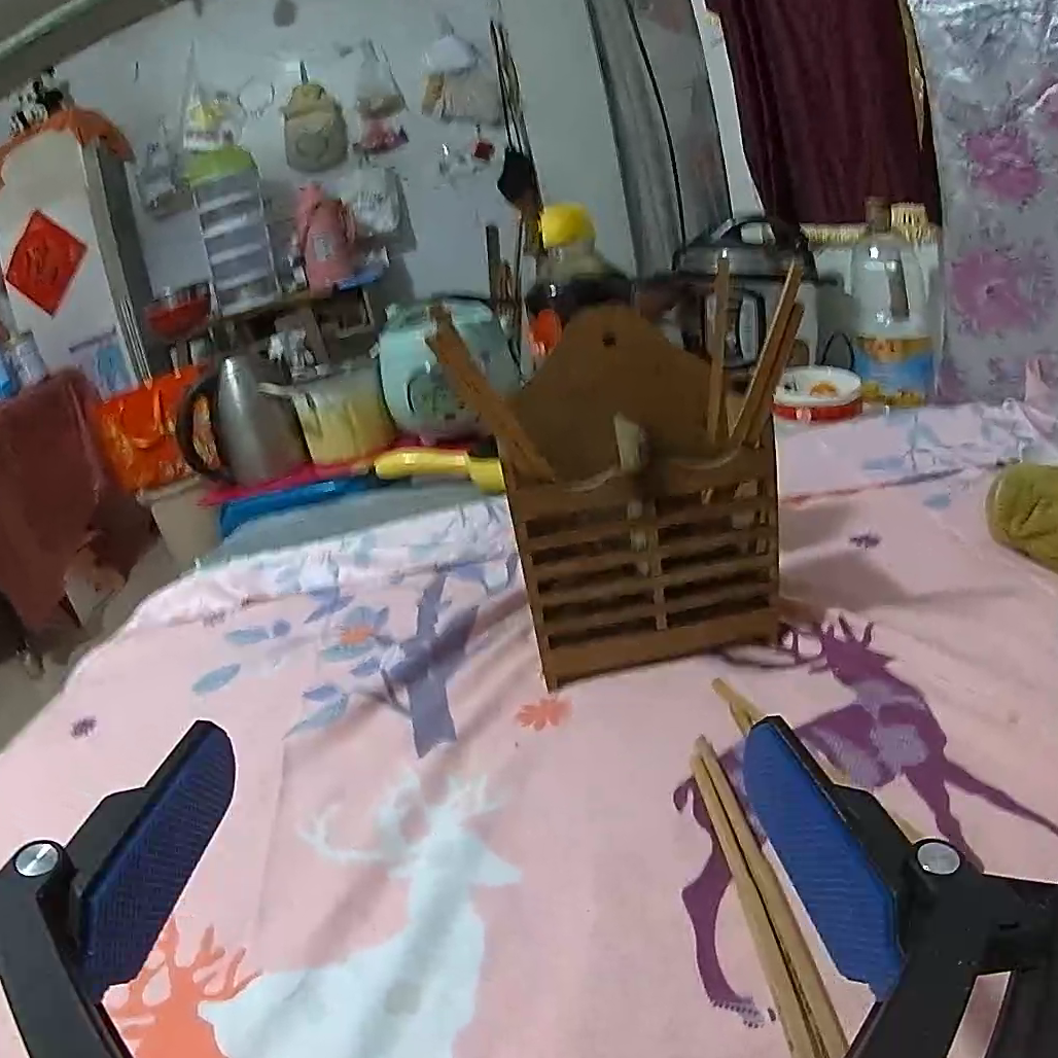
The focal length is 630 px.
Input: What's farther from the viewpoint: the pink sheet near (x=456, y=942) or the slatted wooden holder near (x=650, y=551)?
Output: slatted wooden holder
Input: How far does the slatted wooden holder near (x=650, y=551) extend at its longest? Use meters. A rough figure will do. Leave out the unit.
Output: 0.20
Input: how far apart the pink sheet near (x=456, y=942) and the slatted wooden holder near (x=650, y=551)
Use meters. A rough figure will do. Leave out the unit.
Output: 0.21
